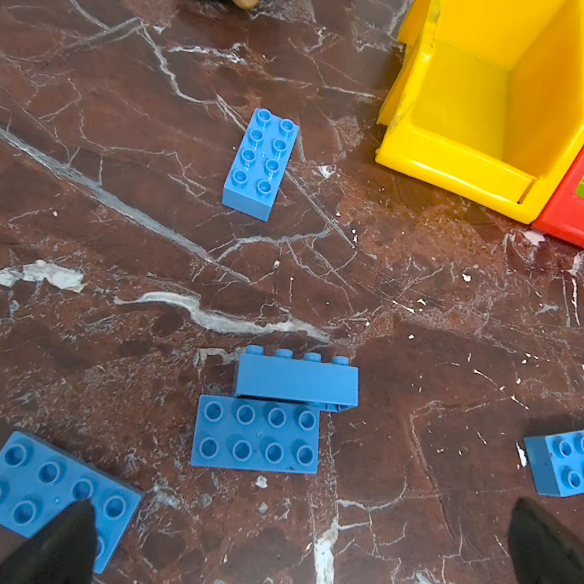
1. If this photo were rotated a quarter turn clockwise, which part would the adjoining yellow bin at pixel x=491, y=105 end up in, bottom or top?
Bottom.
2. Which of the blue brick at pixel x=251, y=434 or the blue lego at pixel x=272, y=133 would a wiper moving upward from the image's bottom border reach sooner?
The blue brick.
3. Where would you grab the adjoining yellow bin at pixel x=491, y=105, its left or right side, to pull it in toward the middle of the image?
Left.
